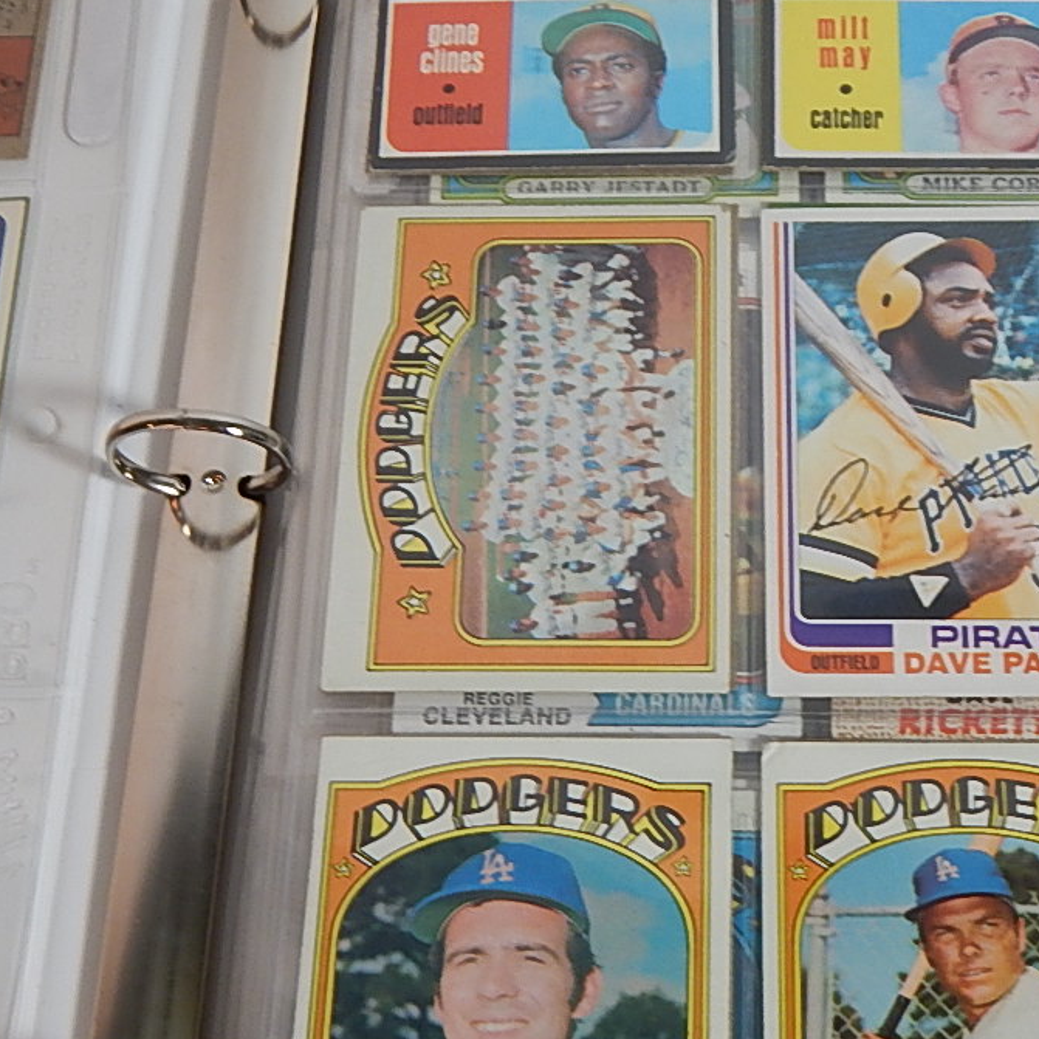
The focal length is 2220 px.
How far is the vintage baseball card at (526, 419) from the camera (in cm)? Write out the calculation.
Endpoints: (526, 207), (526, 690)
Physical size ≈ 8.0 cm
Size in pixels = 690 - 207 = 483 px
Distance = focal length · physical size / size in pixels = 2220 · 8.0 / 483 = 36.8 cm
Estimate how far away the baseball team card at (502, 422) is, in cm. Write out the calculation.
Endpoints: (524, 210), (524, 690)
Physical size ≈ 7.9 cm
Size in pixels = 690 - 210 = 480 px
Distance = focal length · physical size / size in pixels = 2220 · 7.9 / 480 = 36.5 cm
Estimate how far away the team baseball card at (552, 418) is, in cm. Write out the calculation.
Endpoints: (524, 210), (524, 691)
Physical size ≈ 7.9 cm
Size in pixels = 691 - 210 = 481 px
Distance = focal length · physical size / size in pixels = 2220 · 7.9 / 481 = 36.5 cm
